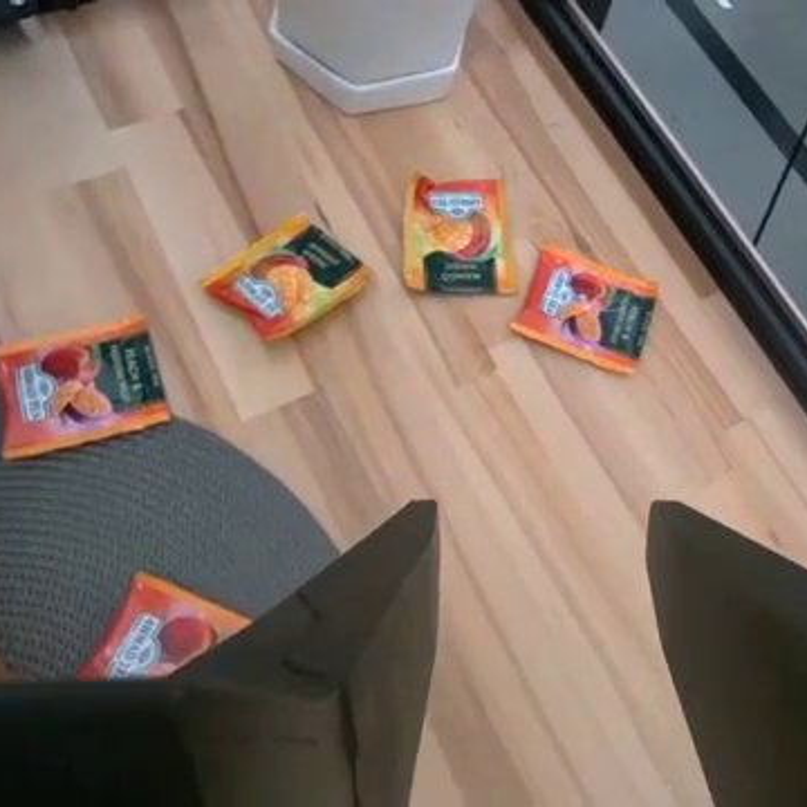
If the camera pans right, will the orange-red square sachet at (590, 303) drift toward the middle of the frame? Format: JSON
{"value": "yes"}
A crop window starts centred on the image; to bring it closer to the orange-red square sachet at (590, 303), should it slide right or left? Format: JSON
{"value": "right"}
